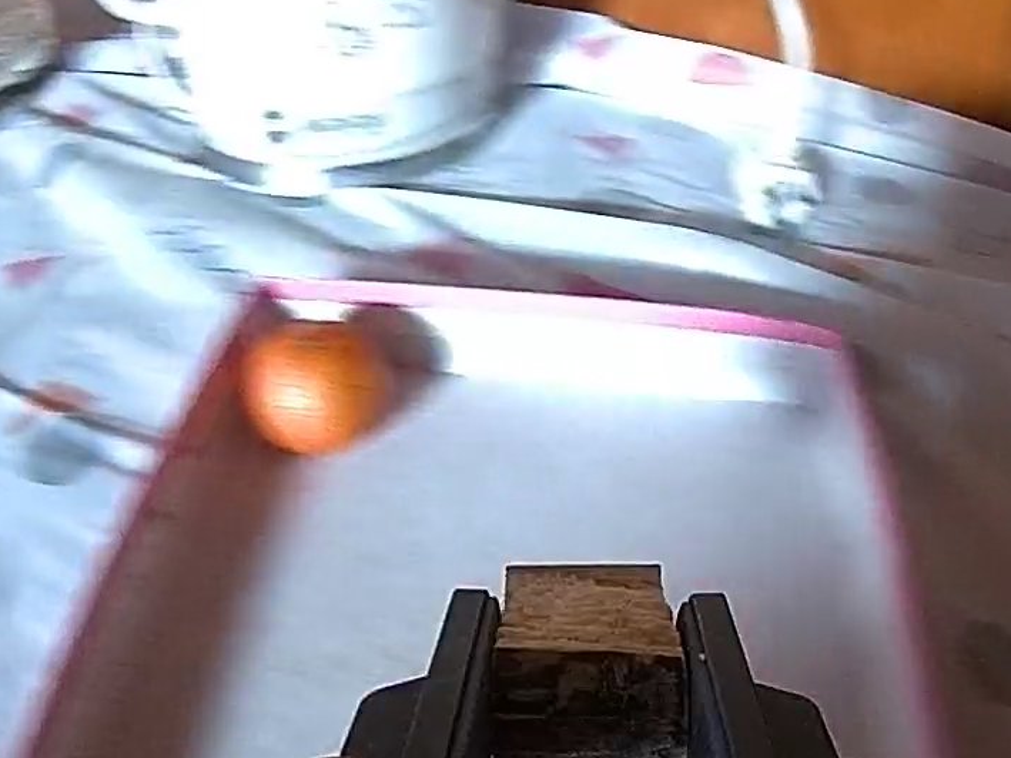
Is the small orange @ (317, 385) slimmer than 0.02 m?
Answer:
No.
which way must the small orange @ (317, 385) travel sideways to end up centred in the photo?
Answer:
right
